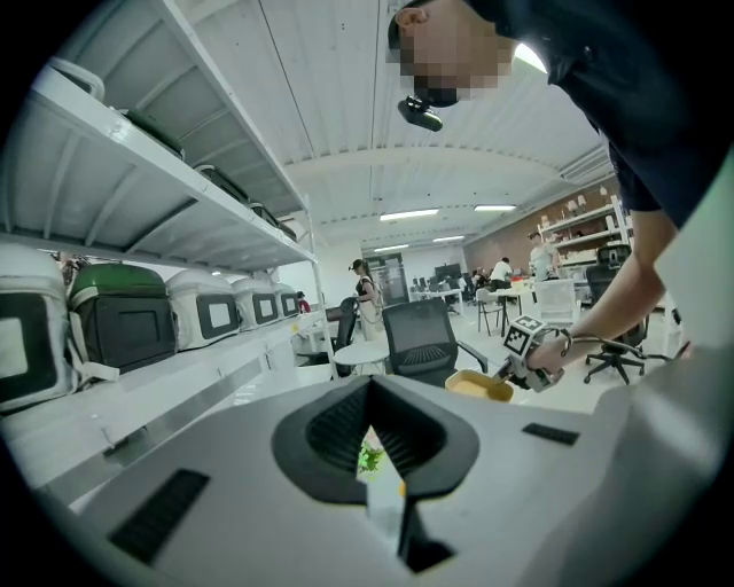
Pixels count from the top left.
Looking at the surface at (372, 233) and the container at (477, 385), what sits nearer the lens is the container at (477, 385).
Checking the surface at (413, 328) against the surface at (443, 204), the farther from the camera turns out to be the surface at (443, 204).
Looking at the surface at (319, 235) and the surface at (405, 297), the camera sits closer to the surface at (319, 235).
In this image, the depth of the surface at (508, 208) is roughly 3.11 meters.
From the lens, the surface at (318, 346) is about 2.07 meters away.
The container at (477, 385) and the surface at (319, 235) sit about 4.21 meters from each other.
